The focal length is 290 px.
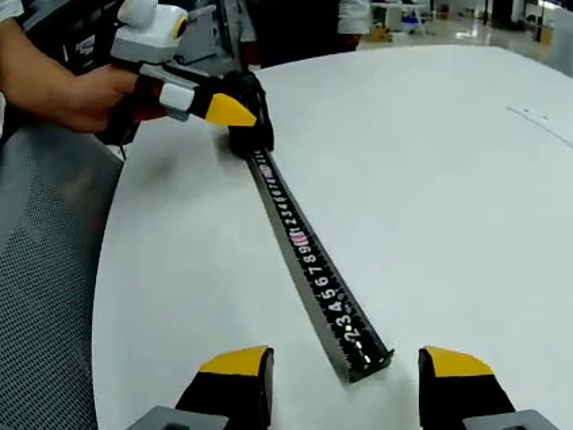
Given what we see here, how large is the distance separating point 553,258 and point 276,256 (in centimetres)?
20.7

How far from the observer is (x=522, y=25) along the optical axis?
3.086 meters

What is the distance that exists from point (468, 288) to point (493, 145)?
0.183 metres

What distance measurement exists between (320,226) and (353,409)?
0.424ft

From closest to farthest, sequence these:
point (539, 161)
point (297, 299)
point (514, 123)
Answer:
point (297, 299) → point (539, 161) → point (514, 123)

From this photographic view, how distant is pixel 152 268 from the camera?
21.6 cm

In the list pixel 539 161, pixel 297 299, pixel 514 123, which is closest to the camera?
pixel 297 299

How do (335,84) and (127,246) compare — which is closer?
(127,246)

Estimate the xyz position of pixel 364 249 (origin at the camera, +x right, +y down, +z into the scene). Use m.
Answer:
(0.052, 0.024, 0.189)

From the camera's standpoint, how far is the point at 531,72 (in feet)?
1.266

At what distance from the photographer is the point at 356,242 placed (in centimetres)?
19.4

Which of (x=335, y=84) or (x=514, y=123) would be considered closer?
(x=514, y=123)

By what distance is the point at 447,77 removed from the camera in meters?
0.378

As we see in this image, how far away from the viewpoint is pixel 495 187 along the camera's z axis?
19.9 cm

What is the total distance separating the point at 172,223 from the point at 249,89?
164 millimetres

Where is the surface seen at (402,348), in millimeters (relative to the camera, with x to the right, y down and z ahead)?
(60, 75, 137)

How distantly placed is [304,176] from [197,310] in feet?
0.481

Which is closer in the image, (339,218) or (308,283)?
(308,283)

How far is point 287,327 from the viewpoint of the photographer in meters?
0.162

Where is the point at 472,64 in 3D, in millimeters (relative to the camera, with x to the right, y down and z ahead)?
(355, -306, 424)

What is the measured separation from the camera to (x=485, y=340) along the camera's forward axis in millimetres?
124

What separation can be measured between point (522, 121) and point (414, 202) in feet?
0.770

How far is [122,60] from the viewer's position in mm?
219
